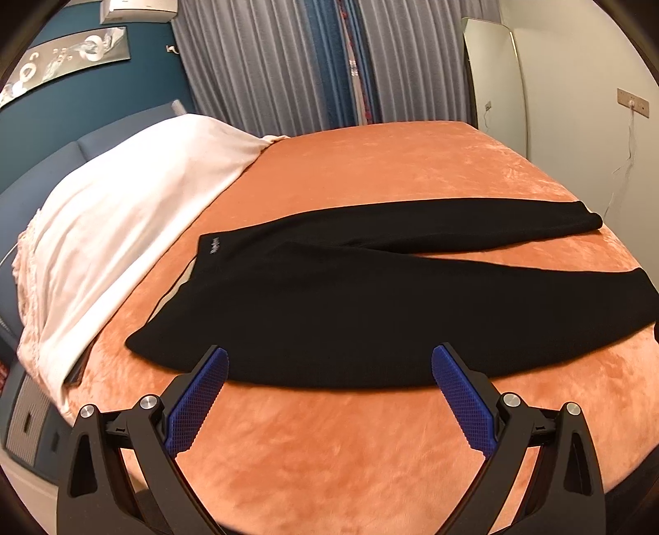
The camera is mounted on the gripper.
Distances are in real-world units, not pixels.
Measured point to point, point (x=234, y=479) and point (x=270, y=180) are 34.1 in apart.
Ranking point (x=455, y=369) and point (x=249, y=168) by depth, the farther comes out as point (x=249, y=168).
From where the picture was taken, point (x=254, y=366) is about 11.0 in away.
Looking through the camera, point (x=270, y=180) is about 33.3 in away.
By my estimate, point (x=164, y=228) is 26.3 in from the camera.
